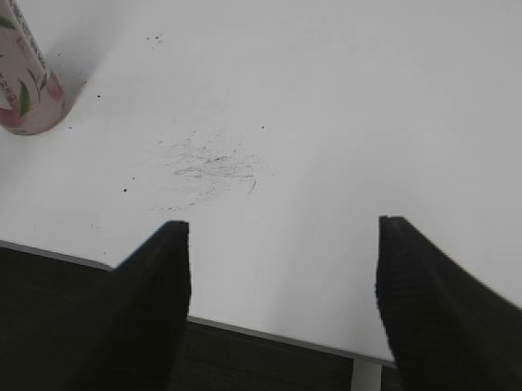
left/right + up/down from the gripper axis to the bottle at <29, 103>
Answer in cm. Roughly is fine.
left by 22 cm and down by 5 cm
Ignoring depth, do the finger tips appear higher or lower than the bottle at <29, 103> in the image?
lower
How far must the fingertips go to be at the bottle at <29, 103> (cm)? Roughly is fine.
36 cm
